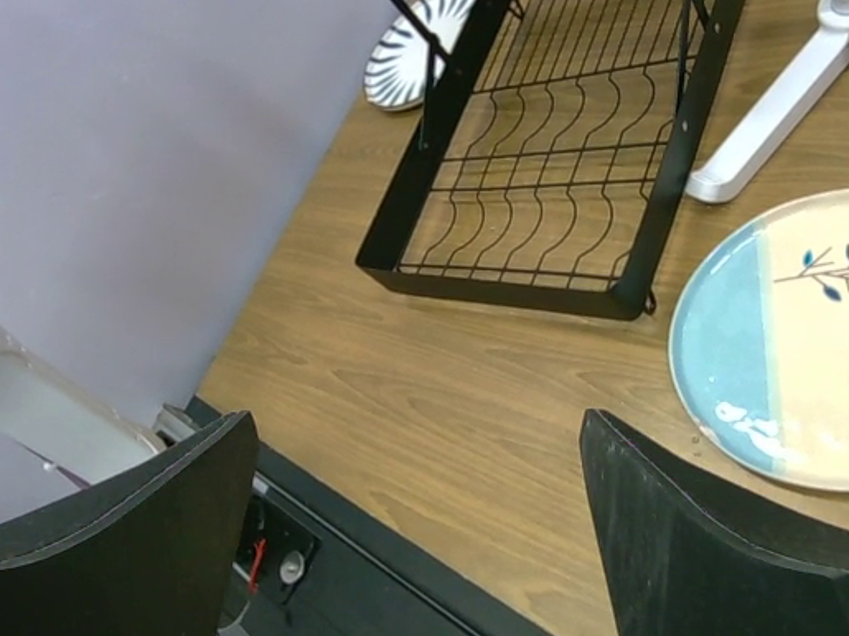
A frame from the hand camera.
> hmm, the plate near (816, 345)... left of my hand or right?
right
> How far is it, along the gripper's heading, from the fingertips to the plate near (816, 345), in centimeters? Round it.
18 cm
